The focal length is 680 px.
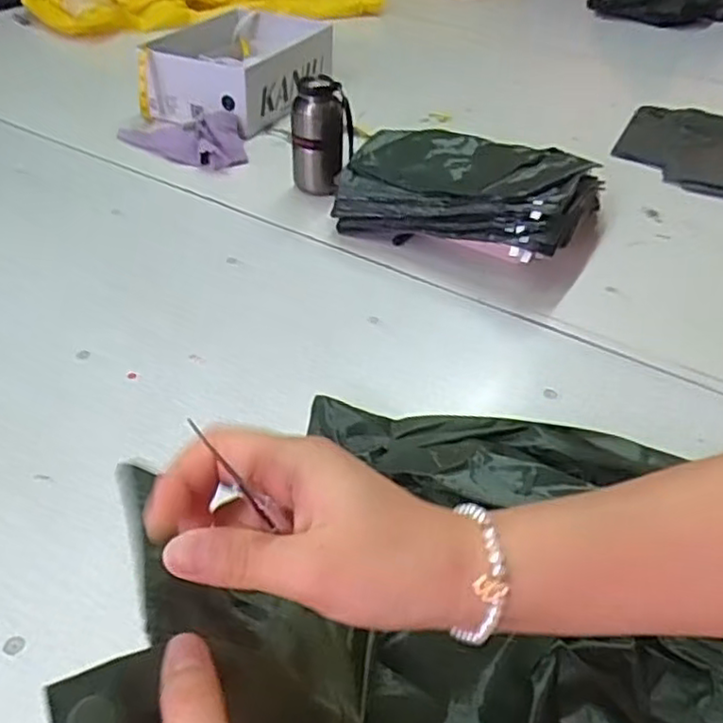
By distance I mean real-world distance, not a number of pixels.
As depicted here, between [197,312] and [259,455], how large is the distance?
57.4 cm

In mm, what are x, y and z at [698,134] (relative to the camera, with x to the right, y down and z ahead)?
(642, -432, 1290)

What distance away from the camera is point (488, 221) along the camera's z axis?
820mm

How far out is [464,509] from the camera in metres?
0.273

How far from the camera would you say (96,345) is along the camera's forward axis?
29.27 inches

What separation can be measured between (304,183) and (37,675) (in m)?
0.748

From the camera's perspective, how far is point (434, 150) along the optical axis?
1018 millimetres

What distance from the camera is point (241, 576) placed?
0.771ft

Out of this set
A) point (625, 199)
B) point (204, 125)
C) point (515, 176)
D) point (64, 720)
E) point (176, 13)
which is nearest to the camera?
point (64, 720)

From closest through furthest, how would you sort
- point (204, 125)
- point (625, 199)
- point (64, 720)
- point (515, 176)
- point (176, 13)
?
1. point (64, 720)
2. point (515, 176)
3. point (625, 199)
4. point (204, 125)
5. point (176, 13)

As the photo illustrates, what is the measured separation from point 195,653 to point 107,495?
15.48 inches

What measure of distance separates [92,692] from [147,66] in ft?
3.769

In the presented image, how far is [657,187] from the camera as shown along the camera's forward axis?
3.580 feet

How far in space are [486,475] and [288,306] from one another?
14.62 inches

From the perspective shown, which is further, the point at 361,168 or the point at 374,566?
the point at 361,168

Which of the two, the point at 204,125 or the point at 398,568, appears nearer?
the point at 398,568

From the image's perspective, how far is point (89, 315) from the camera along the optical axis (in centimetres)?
77.6

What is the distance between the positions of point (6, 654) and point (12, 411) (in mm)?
257

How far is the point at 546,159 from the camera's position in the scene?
97.6cm

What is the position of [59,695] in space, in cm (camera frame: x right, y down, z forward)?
(-9.5, 10.5, 21.4)

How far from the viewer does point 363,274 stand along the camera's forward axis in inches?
34.15

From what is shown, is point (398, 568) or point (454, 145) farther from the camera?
point (454, 145)

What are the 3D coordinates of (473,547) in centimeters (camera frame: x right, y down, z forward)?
(4.1, 6.8, 24.8)
